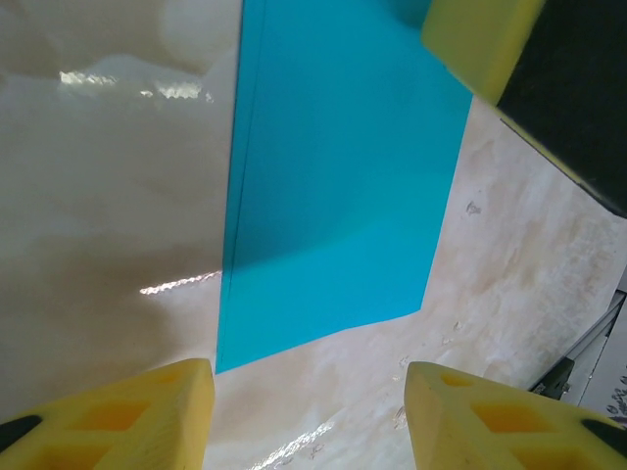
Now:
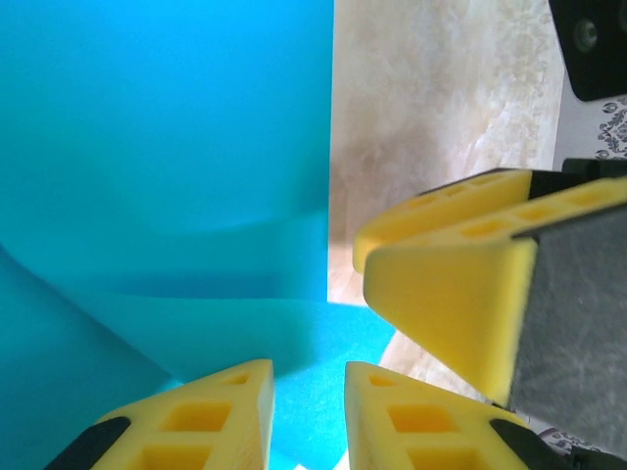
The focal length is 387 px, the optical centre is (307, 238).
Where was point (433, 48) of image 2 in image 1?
out of view
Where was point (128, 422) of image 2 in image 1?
on the gripper
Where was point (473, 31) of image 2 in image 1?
out of view
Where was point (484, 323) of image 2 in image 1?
out of view
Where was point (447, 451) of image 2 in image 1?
on the gripper
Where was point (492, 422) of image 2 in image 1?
on the gripper
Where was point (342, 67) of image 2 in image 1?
out of view
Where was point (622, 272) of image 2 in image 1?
out of view
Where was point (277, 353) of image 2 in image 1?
moved
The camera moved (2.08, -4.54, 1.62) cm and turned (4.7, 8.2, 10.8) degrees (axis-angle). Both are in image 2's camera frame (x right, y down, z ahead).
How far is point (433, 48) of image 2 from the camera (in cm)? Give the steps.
Same point in image 1: out of view, so can't triangulate
Depth by eye ≈ 17.9 cm
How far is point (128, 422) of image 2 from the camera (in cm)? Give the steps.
Same point in image 1: it moves with the camera, so can't triangulate
Depth by eye ≈ 6.3 cm
